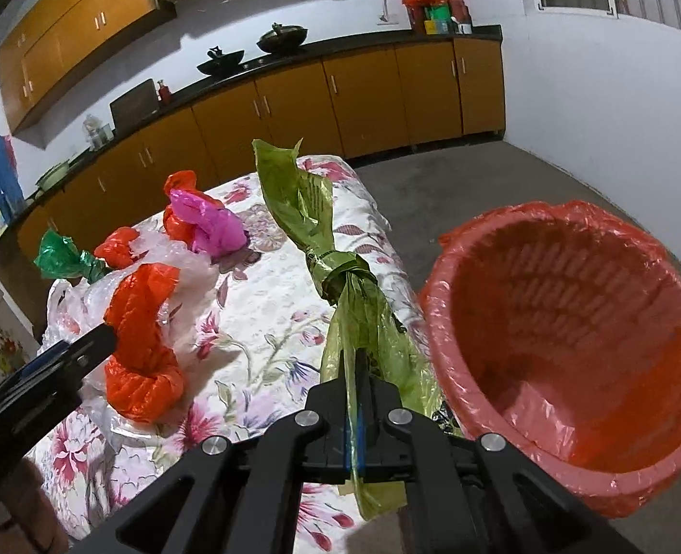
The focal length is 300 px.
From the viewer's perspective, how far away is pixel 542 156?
4.652ft

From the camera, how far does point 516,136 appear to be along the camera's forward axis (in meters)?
1.589

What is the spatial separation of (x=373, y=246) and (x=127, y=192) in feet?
6.244

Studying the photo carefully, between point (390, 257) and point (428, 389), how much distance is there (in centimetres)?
15.4

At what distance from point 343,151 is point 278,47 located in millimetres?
792

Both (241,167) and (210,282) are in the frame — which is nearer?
(210,282)

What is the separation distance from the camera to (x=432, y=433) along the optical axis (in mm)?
70

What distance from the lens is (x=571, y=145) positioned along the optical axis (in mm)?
1135

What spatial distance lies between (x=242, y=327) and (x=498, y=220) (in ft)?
0.842

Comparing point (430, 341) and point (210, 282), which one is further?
point (210, 282)

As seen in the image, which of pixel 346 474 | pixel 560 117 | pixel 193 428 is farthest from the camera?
pixel 560 117

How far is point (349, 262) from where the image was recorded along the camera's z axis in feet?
0.460

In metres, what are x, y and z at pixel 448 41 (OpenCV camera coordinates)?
(0.617, -1.407, 1.260)

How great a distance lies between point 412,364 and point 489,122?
2.089 meters

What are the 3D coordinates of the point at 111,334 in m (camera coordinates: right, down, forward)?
(-0.139, 0.033, 0.138)

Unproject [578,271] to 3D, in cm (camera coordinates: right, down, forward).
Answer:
(27.1, -0.8, 25.9)

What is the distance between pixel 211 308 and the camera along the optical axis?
0.852ft

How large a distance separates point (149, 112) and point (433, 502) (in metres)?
2.448

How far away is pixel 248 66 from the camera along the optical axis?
1355 millimetres

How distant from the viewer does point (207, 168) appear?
153.8cm

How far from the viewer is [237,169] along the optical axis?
5.212 ft

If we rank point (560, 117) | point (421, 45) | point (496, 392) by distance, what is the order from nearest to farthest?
point (496, 392)
point (560, 117)
point (421, 45)

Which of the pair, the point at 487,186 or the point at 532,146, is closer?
the point at 487,186
